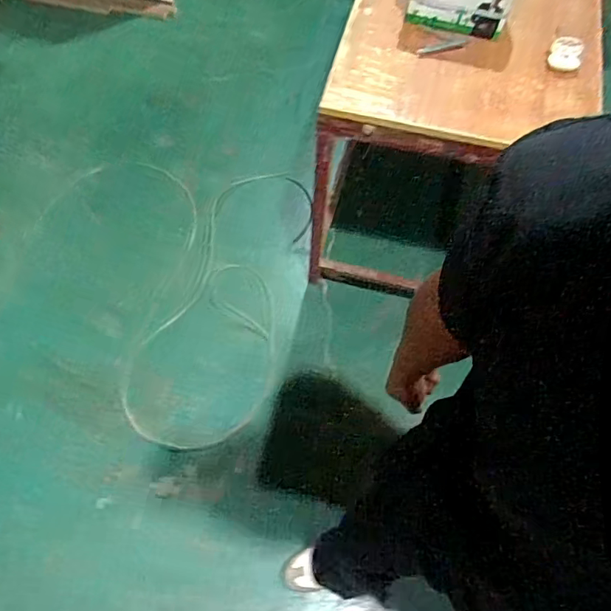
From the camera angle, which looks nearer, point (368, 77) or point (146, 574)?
point (368, 77)

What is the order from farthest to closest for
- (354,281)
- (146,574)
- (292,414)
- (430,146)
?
(354,281), (292,414), (146,574), (430,146)

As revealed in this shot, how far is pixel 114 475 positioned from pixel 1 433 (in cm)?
40.6

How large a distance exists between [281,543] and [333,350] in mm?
622

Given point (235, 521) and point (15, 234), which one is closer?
point (235, 521)

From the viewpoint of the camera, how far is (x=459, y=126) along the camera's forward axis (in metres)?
1.123

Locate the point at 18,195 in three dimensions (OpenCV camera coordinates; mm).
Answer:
(-1106, -423, 2025)

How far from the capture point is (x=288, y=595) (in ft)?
4.676

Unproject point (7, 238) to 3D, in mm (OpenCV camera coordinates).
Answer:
(-1094, -245, 1929)

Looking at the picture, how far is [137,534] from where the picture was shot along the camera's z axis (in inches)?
59.51

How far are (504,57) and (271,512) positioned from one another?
1.335 meters

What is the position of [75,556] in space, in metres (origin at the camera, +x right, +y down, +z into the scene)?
(-0.656, 0.715, 1.498)

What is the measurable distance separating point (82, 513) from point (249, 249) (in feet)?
3.345

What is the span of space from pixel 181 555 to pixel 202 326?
71.5 centimetres

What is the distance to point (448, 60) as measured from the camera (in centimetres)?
120.7

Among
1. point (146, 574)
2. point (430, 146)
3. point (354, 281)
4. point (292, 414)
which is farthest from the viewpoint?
point (354, 281)

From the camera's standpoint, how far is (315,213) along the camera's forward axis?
1.866m

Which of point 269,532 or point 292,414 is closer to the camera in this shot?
point 269,532

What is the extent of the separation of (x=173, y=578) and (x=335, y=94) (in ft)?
4.360

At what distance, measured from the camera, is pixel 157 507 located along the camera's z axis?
1549 mm

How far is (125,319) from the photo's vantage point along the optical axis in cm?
181.6

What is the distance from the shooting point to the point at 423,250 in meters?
1.805

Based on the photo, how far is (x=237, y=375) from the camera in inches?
68.48
